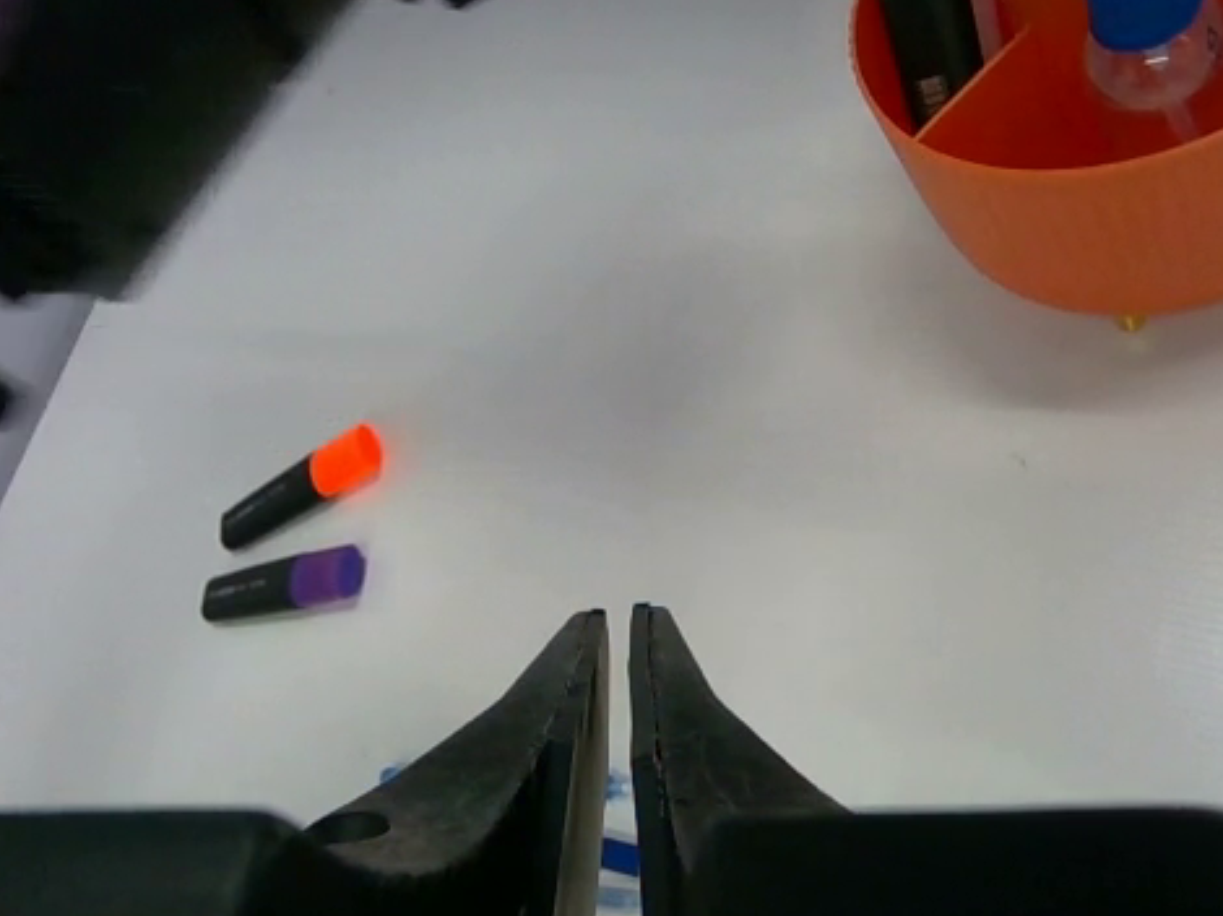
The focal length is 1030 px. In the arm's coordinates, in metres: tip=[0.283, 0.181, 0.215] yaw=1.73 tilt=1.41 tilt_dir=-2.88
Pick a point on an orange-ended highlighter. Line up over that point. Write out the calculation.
Orange-ended highlighter: at (347, 464)
Going straight down, the gripper lands at: (992, 842)
Error right in the picture ≈ -0.266 m
Error up in the picture ≈ 0.197 m
Picture right, in the arm's axes = (cos(yaw), sin(yaw)) = (cos(1.73), sin(1.73)) = (-0.159, 0.987)
Picture up, in the arm's axes = (-sin(yaw), cos(yaw)) = (-0.987, -0.159)
Move = error right × picture right + error up × picture up = -0.266 × (-0.159, 0.987) + 0.197 × (-0.987, -0.159) = (-0.152, -0.294) m
Goal = tip + move = (0.283, 0.181) + (-0.152, -0.294) = (0.131, -0.113) m
Length of the move = √((-0.152)² + (-0.294)²) = 0.331 m
Already lined up (within 0.02 m)? 0.331 ≥ 0.02, so no
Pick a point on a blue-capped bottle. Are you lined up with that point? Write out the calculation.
Blue-capped bottle: at (1156, 50)
Going straight down, the gripper lands at: (992, 842)
Error right in the picture ≈ 0.096 m
Error up in the picture ≈ 0.154 m
Picture right, in the arm's axes = (cos(yaw), sin(yaw)) = (cos(1.73), sin(1.73)) = (-0.159, 0.987)
Picture up, in the arm's axes = (-sin(yaw), cos(yaw)) = (-0.987, -0.159)
Move = error right × picture right + error up × picture up = 0.096 × (-0.159, 0.987) + 0.154 × (-0.987, -0.159) = (-0.167, 0.070) m
Goal = tip + move = (0.283, 0.181) + (-0.167, 0.070) = (0.116, 0.251) m
Length of the move = √((-0.167)² + 0.070²) = 0.181 m
Lined up (within 0.02 m)? 0.181 ≥ 0.02, so no
